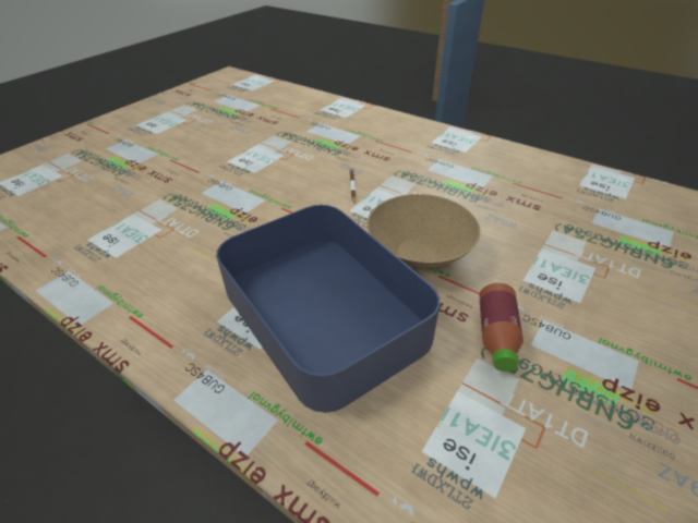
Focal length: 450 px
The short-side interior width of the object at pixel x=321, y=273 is 20.9 cm.
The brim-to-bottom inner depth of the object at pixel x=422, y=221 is 5.9 cm.
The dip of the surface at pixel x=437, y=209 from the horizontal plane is 52 degrees.
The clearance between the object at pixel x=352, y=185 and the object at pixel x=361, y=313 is 11.9 cm.
